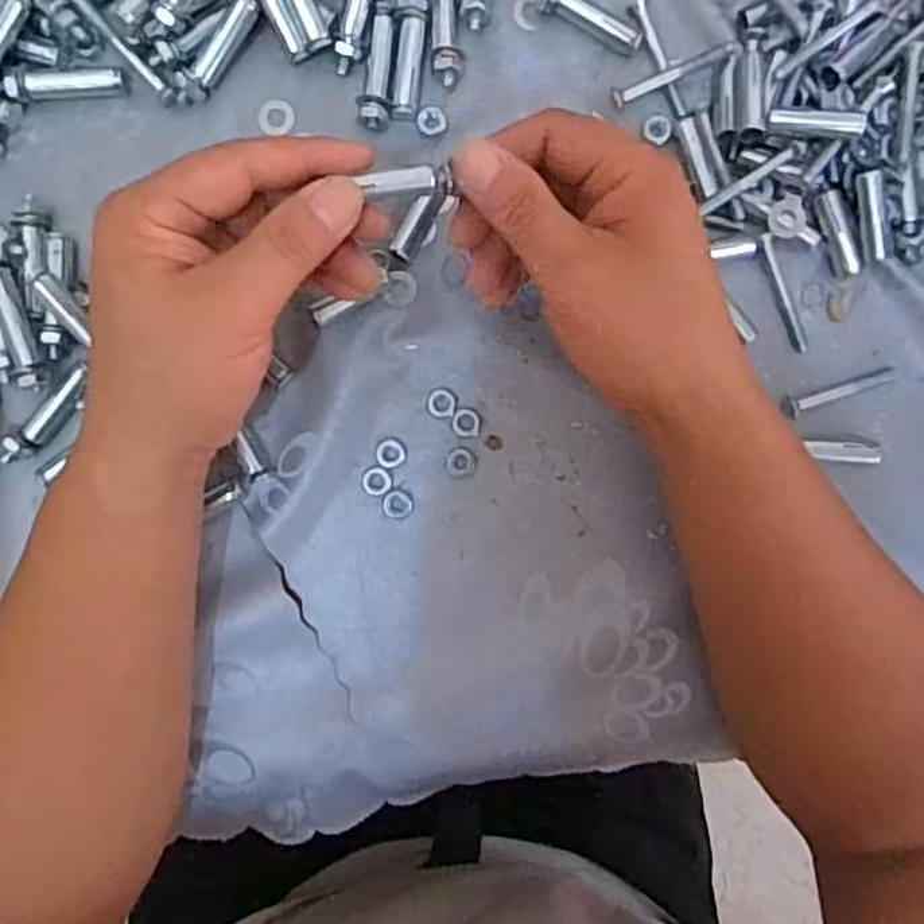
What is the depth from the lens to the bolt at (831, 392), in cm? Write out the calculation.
Edge pixels: (783, 410), (894, 375)
True size across the line of sight ≈ 5.4 cm
Apparent size = √((894 − 783)² + (410 − 375)²) = 116 px
Focal length ≈ 800 px
Depth = focal length × true size / apparent size = 800 × 5.4 / 116 = 37.2 cm
